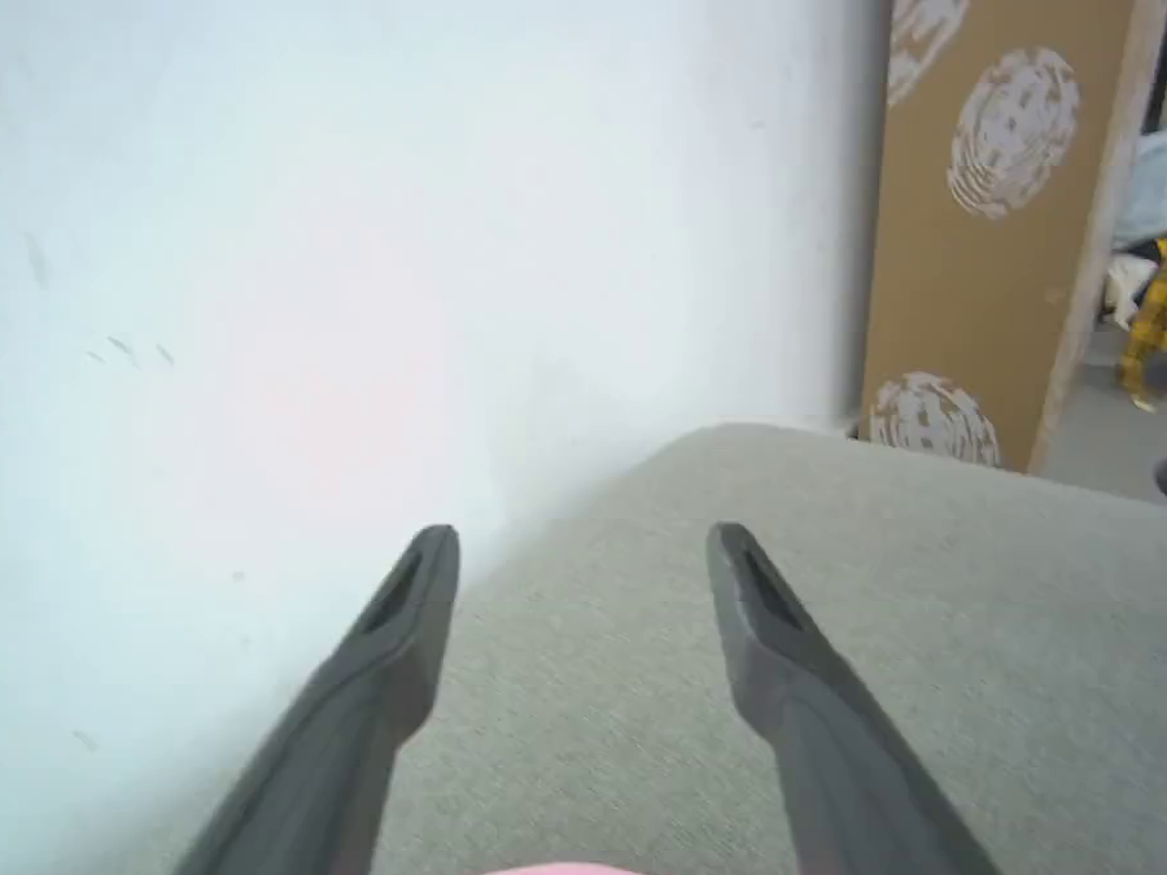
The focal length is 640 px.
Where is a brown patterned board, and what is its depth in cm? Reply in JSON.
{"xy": [986, 233], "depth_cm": 85.4}
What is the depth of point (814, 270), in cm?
89.2
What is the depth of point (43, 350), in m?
0.32
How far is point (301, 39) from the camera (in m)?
0.37
